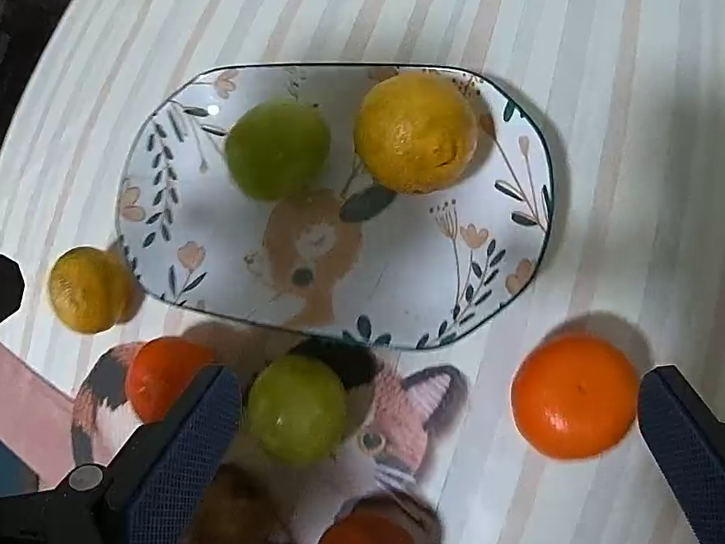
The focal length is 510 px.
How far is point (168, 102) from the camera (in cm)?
31.1
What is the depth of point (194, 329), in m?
0.300
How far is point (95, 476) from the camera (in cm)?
6.4
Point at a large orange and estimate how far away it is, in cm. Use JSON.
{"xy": [575, 387], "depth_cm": 21.6}
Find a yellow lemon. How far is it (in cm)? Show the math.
Position in the image: (415, 130)
Opposite edges: (354, 132), (477, 132)
Size in the image = 477 - 354 = 123 px
Actual size: about 6.1 cm
Depth = focal length * actual size / size in the image = 510 * 6.1 / 123 = 25.3 cm
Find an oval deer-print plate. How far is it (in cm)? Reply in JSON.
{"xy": [356, 260], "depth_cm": 28.6}
